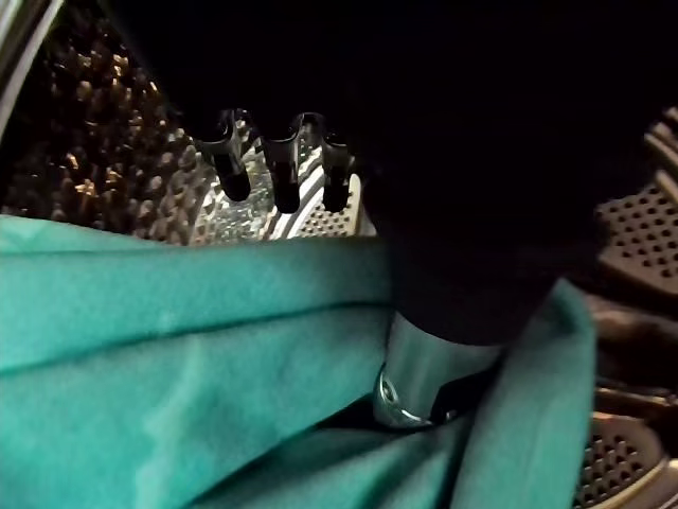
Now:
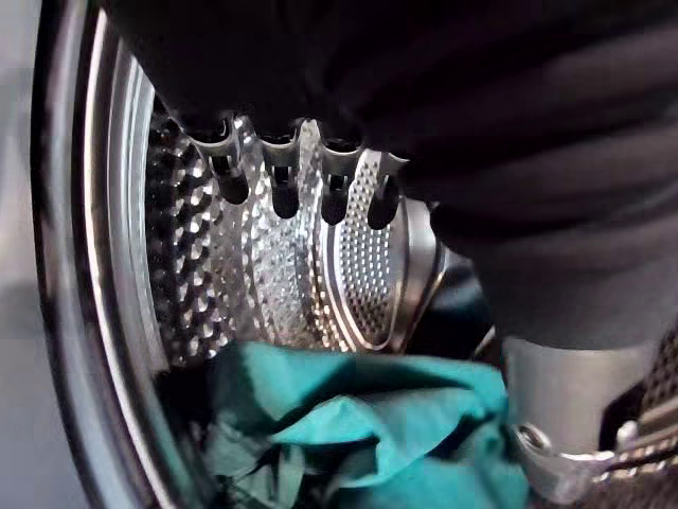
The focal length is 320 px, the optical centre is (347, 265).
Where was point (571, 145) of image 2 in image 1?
on the gripper
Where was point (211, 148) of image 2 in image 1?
on the gripper
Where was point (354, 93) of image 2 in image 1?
on the gripper
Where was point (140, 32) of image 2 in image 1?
on the gripper
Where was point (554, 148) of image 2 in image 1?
on the gripper
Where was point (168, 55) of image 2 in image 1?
on the gripper
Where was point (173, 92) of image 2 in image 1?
on the gripper
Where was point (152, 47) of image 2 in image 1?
on the gripper
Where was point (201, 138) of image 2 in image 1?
on the gripper
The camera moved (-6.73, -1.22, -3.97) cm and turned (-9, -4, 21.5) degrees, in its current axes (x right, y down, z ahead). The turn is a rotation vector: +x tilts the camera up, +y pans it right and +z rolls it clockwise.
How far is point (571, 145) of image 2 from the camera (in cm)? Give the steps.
In image 1: it moves with the camera, so can't triangulate
Depth ≈ 4.8 cm
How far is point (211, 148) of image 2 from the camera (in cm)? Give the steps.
In image 1: it moves with the camera, so can't triangulate
Depth ≈ 12.6 cm
